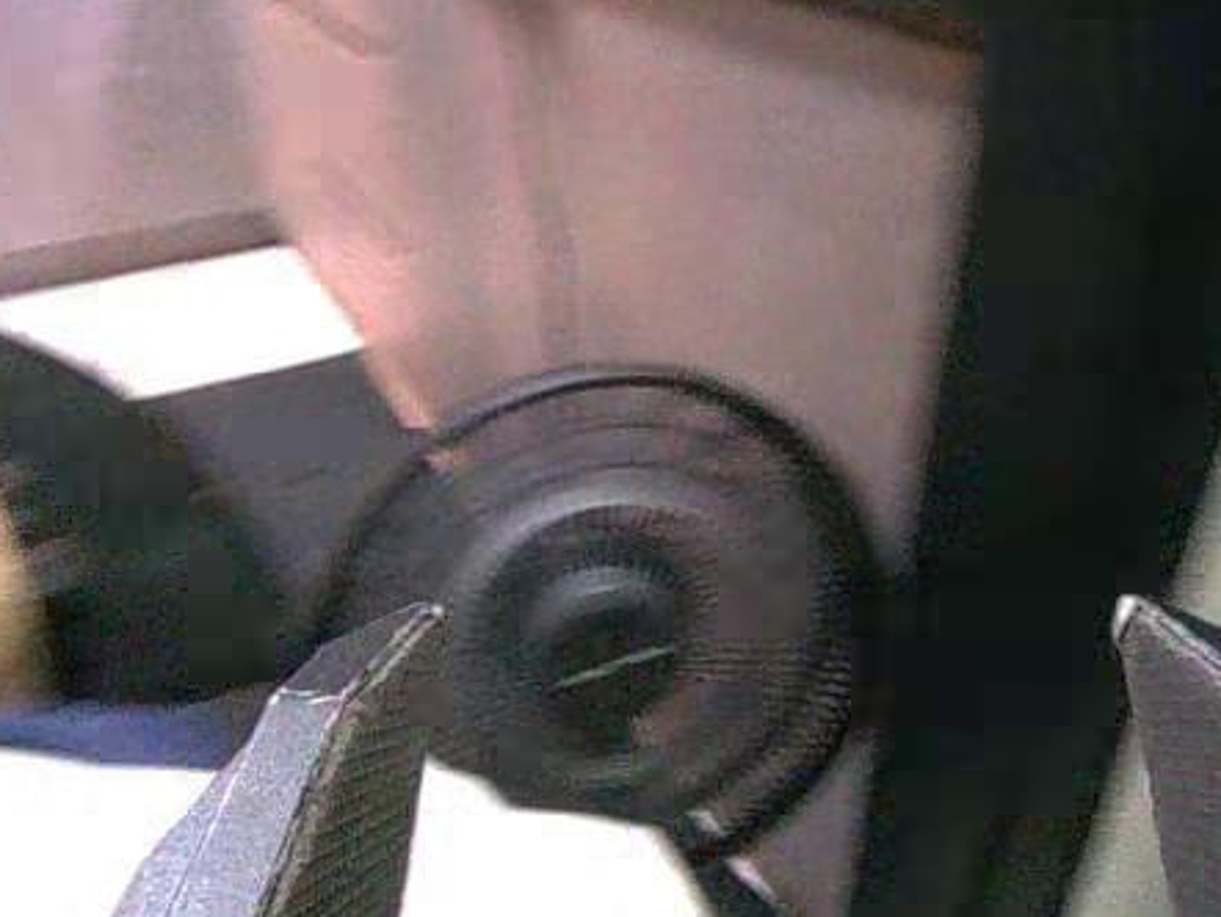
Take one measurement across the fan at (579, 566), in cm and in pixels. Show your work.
True span ≈ 29.0 cm
Edge pixels: (416, 458), (841, 742)
Apparent span = √((841 − 416)² + (742 − 458)²) = 511 px
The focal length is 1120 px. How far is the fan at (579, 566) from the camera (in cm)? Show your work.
Depth = focal length × true span / apparent span = 1120 × 29.0 / 511 = 63.6 cm
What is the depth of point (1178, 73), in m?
0.341
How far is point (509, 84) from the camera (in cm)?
91.5
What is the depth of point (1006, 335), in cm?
43.2
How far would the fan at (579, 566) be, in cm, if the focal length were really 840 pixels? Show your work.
Depth = focal length × true span / apparent span = 840 × 29.0 / 511 = 47.7 cm
